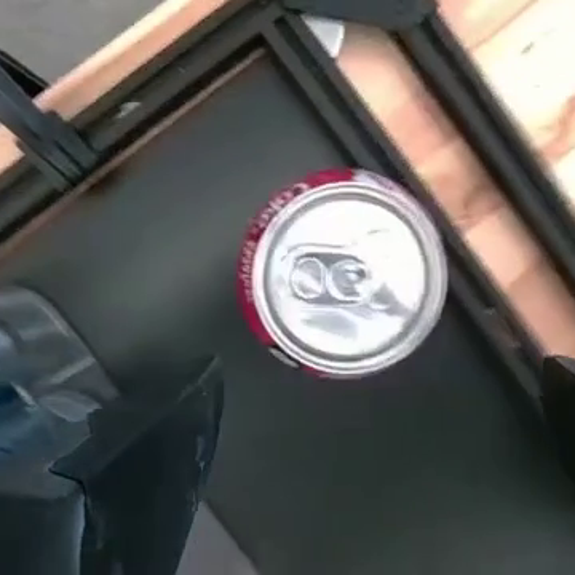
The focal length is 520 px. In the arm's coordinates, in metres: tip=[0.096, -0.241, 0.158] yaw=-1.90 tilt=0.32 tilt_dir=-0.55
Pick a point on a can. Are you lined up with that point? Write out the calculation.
Can: pixel (342, 265)
Going straight down, the gripper lands at: (360, 352)
Error right in the picture ≈ -0.006 m
Error up in the picture ≈ 0.023 m
Picture right, in the arm's axes = (cos(yaw), sin(yaw)) = (cos(-1.90), sin(-1.90)) = (-0.323, -0.946)
Picture up, in the arm's axes = (-sin(yaw), cos(yaw)) = (0.946, -0.323)
Move = error right · picture right + error up · picture up = -0.006 · (-0.323, -0.946) + 0.023 · (0.946, -0.323) = (0.024, -0.002) m
Goal = tip + move = (0.096, -0.241) + (0.024, -0.002) = (0.120, -0.243) m
Distance to move = √(0.024² + (-0.002)²) = 0.024 m
Lined up (within 0.02 m)? 0.024 ≥ 0.02, so no
